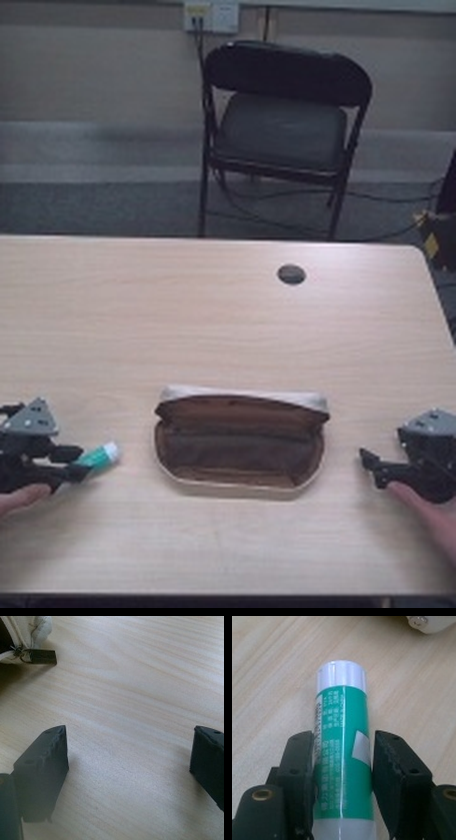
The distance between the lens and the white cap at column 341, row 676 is 11.4cm.
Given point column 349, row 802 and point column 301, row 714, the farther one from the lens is point column 301, row 714.
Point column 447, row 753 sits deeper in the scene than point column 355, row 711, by 3.9cm.
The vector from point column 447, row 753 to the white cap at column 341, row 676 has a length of 7.2cm.
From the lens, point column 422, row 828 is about 7.8cm away.
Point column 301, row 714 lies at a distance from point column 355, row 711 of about 4.3cm.
